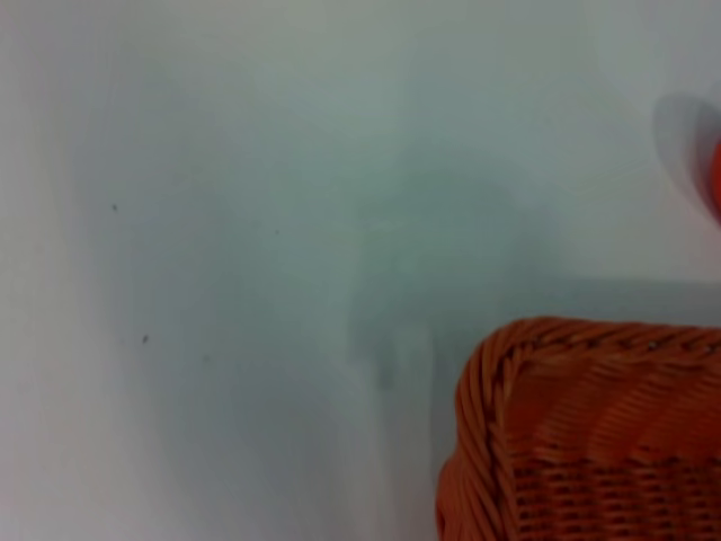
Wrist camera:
Along the viewing direction, how far away is the point at [194, 25]? Roughly is fine. Tell me briefly.
Measured from the camera, the point at [194, 25] is 35cm away.
Along the viewing direction, how far away is the point at [174, 123]? Roughly is fine. Tell me briefly.
Measured from the camera, the point at [174, 123] is 32cm away.
Along the viewing direction, how far away is the point at [468, 250]? Roughly is fine. Tell me briefly.
Measured from the camera, the point at [468, 250] is 34cm away.
Along the viewing direction, how far away is the point at [67, 220]? Roughly is fine. Tell me briefly.
Measured from the camera, the point at [67, 220] is 29cm away.
Along the viewing direction, how far away is the point at [205, 18]? Roughly is fine. Tell me briefly.
Measured from the camera, the point at [205, 18] is 35cm away.
Along the viewing direction, how far away is the point at [339, 229]? Roughly is fine. Tell me briefly.
Measured from the camera, the point at [339, 229] is 33cm away.
Estimate how far from the lens the point at [363, 372] is. Roughly is fine. Tell me briefly.
The distance from the camera to the point at [363, 372] is 30cm.
